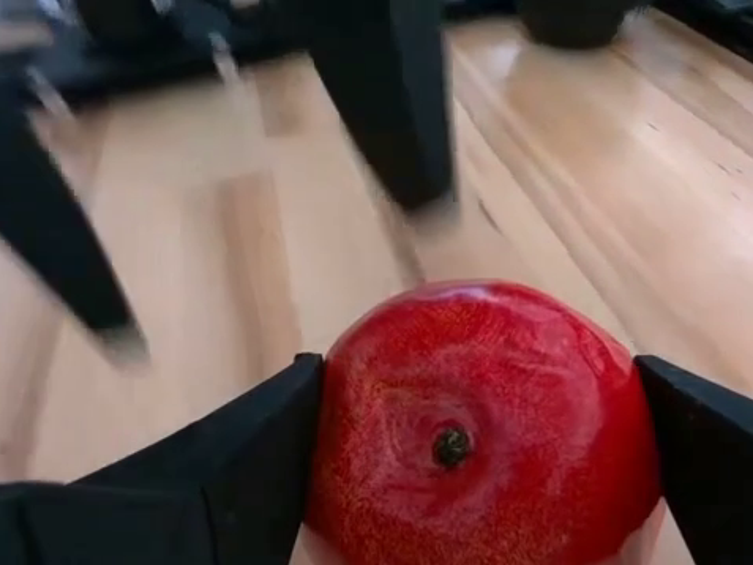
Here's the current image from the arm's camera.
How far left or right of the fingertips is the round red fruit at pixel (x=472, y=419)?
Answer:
About 0.2 inches left.
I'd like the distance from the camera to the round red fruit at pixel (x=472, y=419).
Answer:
Close to 3.0 inches.
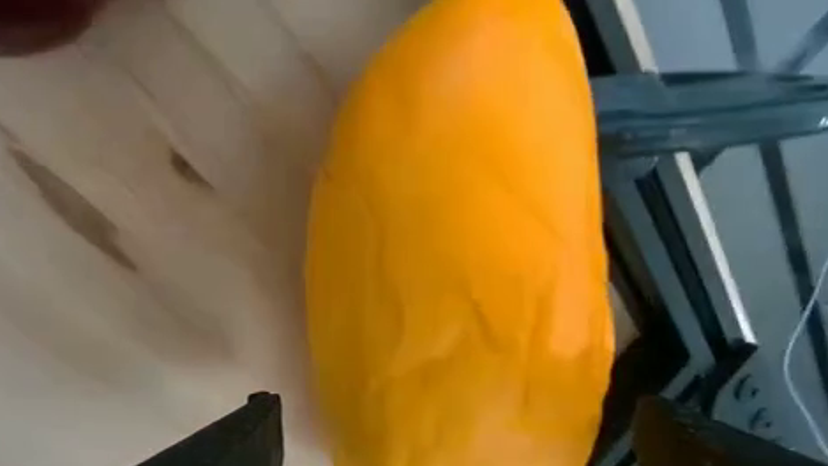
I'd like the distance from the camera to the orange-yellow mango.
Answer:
Close to 3.6 inches.
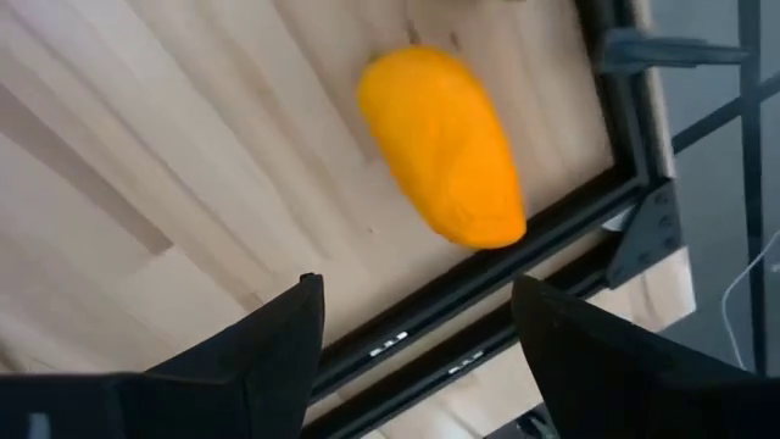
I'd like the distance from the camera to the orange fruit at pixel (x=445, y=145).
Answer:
Close to 7.1 inches.
